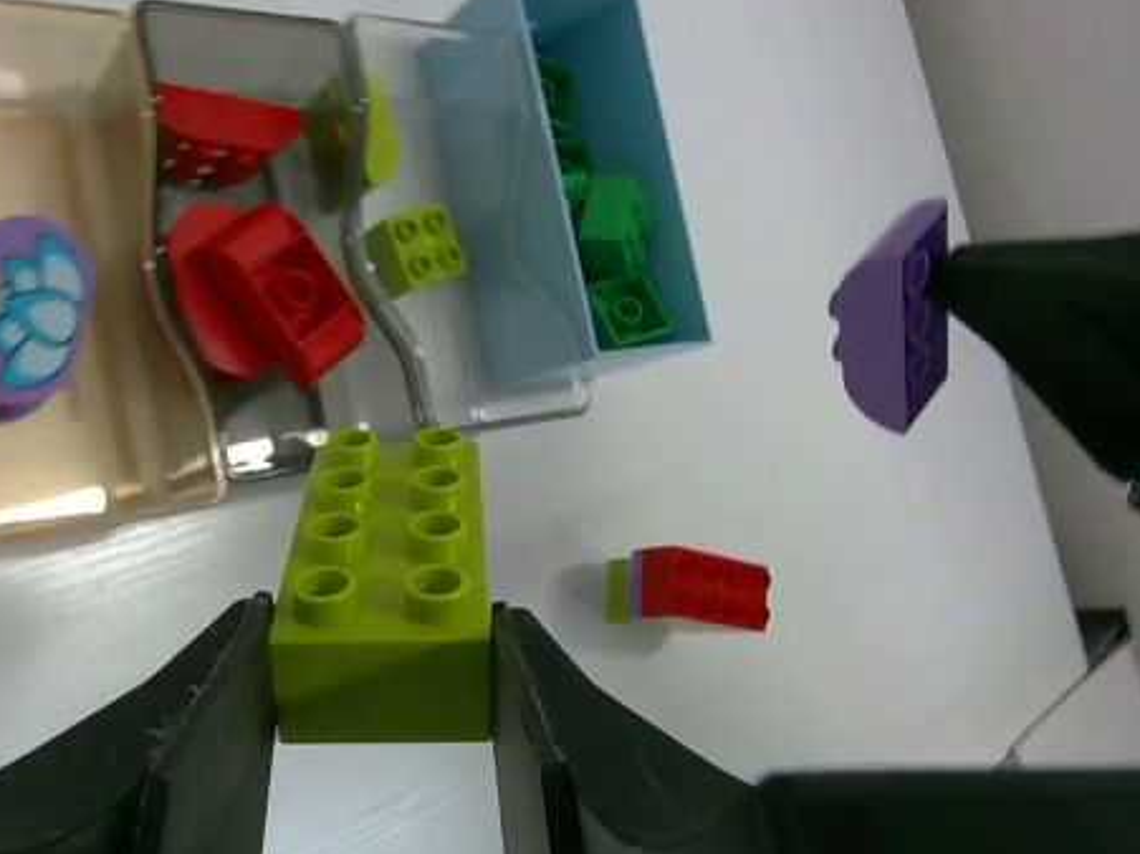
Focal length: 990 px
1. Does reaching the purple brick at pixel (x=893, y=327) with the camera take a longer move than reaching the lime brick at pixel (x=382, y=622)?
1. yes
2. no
1
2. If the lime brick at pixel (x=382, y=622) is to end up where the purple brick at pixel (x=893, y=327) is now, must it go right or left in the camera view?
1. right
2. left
1
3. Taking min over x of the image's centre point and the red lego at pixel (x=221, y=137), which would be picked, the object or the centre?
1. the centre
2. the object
2
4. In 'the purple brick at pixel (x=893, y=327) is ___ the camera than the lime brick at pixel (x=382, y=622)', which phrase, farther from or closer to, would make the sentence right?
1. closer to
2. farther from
2
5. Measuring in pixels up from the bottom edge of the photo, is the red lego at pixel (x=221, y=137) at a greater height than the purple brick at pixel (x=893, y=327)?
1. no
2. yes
2
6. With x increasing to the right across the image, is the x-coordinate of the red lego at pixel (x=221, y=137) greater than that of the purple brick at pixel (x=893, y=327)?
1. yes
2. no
2
